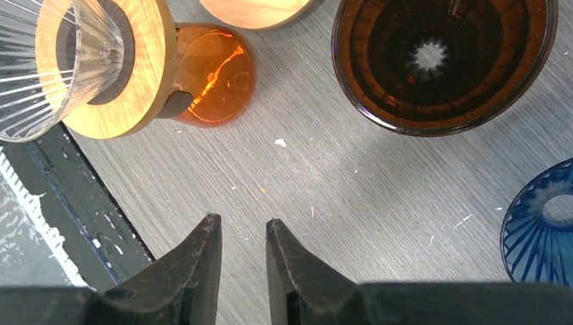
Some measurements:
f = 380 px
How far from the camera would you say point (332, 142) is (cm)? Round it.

31 cm

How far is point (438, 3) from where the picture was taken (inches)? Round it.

10 in

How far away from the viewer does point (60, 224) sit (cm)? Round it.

43 cm

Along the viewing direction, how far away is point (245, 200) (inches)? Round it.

14 in

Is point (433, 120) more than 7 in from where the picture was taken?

yes

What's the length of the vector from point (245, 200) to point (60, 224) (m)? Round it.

0.25 m

